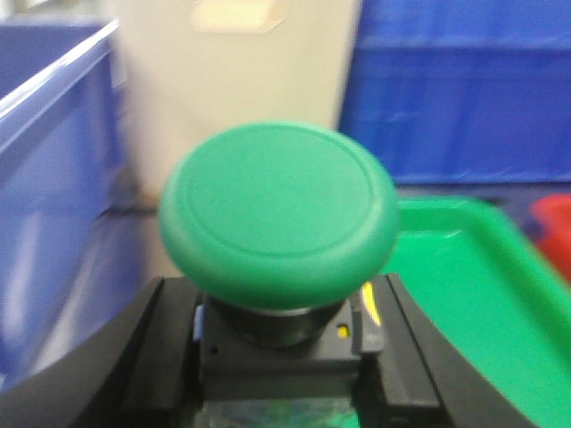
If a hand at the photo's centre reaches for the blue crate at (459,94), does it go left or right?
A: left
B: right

B

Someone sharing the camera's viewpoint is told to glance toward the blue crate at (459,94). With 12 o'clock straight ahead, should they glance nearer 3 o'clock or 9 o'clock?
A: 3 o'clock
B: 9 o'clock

A

